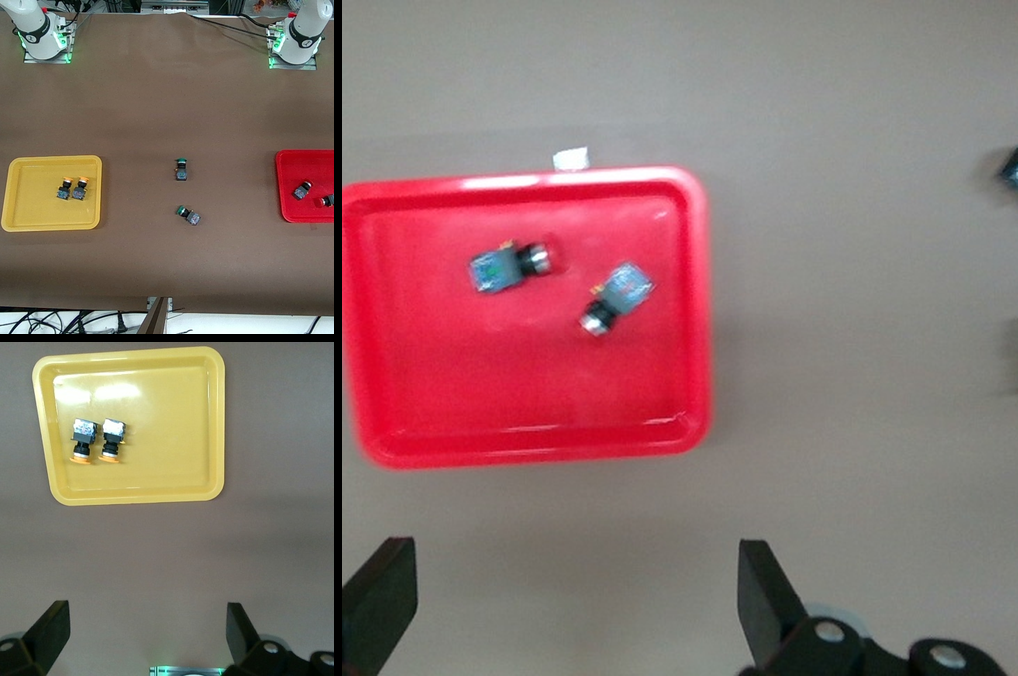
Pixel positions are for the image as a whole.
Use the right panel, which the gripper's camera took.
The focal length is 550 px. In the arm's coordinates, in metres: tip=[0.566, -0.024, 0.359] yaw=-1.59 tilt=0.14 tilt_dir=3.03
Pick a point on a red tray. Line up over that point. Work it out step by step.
Red tray: at (414, 381)
Going straight down, the gripper lands at: (606, 331)
Offset right in the picture ≈ -0.188 m
Offset up in the picture ≈ -0.050 m
Picture right, in the arm's axes = (cos(yaw), sin(yaw)) = (cos(-1.59), sin(-1.59)) = (-0.019, -1.000)
Picture up, in the arm's axes = (-sin(yaw), cos(yaw)) = (1.000, -0.019)
Move = offset right · picture right + offset up · picture up = -0.188 · (-0.019, -1.000) + (-0.050) · (1.000, -0.019) = (-0.046, 0.189) m
New position = tip + move = (0.566, -0.024) + (-0.046, 0.189) = (0.520, 0.165) m
Length of the move = √((-0.046)² + 0.189²) = 0.195 m
Already lined up (within 0.02 m)? 0.195 ≥ 0.02, so no
